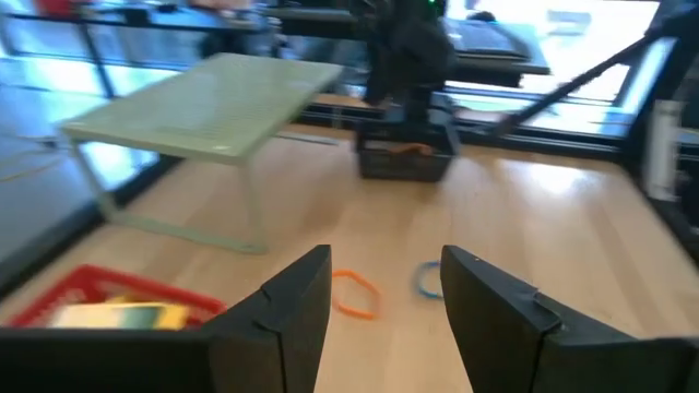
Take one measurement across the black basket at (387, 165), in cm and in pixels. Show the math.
True span ≈ 16.7 cm
Opposite edges: (355, 149), (455, 154)
Span in pixels = √((455 - 355)² + (154 - 149)²) = 100 px
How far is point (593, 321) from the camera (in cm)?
6.3
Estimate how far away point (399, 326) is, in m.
0.336
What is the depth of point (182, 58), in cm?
337.3
